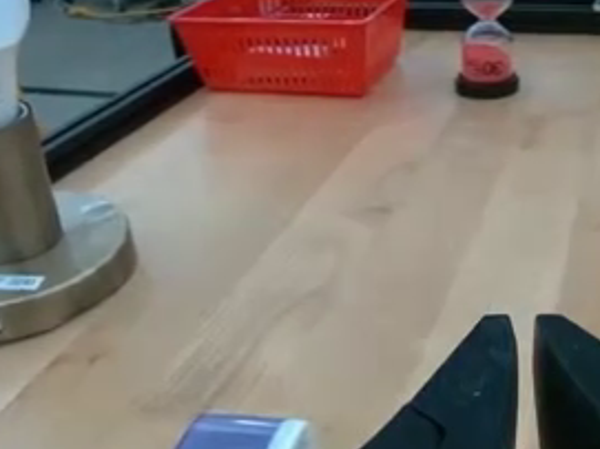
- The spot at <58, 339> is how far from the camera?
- Approx. 0.320m.
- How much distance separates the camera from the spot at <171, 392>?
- Approx. 0.280m.
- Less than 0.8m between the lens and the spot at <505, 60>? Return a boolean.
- True
